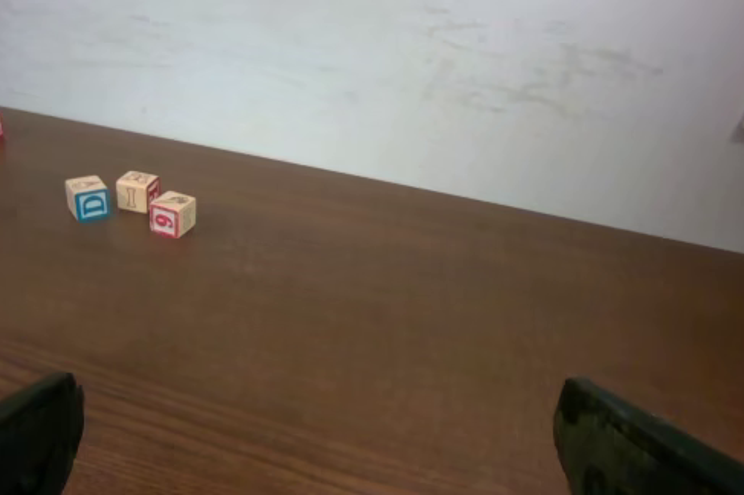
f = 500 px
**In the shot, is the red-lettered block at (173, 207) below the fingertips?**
no

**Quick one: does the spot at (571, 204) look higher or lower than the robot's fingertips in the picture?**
higher

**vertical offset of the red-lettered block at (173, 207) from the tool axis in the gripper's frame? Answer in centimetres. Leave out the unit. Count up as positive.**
-10.5

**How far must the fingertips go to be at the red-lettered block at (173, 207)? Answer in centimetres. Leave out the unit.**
37.7

